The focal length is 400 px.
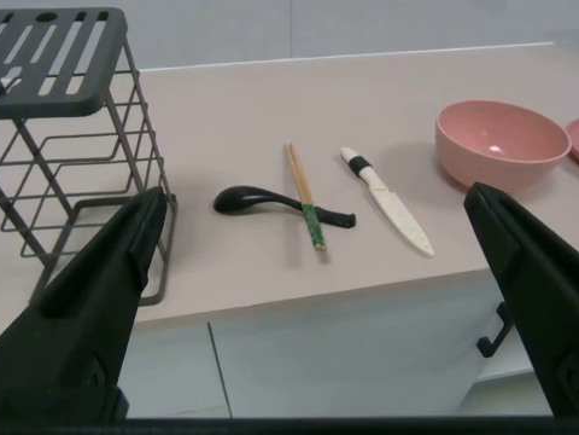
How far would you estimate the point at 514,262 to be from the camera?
0.331 feet

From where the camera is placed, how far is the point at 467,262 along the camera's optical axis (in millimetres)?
403

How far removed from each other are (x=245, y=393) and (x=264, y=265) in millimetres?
211

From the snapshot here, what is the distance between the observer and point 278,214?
18.13 inches

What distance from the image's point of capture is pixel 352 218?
1.449 feet

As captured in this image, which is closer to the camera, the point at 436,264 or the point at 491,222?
the point at 491,222

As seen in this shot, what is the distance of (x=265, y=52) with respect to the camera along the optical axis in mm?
816

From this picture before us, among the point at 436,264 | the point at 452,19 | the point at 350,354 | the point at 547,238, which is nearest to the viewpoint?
the point at 547,238

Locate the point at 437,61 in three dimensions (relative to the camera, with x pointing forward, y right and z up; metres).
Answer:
(0.839, 0.316, 0.333)

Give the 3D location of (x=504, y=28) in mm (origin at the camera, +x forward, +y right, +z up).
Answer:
(879, 483, 423)

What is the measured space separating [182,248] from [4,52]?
22.3 centimetres

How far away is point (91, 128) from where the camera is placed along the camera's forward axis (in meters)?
0.613

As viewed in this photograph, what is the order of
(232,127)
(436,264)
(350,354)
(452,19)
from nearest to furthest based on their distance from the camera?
(436,264), (350,354), (232,127), (452,19)

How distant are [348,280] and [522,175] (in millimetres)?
229

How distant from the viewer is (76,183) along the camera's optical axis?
50.1cm

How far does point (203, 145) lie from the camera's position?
576 mm

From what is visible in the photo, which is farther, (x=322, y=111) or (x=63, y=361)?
(x=322, y=111)

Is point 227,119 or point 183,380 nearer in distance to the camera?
point 183,380

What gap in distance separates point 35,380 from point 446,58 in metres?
0.951

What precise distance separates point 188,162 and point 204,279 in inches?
8.41

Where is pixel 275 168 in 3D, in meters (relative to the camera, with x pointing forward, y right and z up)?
(0.530, -0.018, 0.066)

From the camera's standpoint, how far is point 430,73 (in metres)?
0.792

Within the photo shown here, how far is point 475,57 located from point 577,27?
11.24 inches
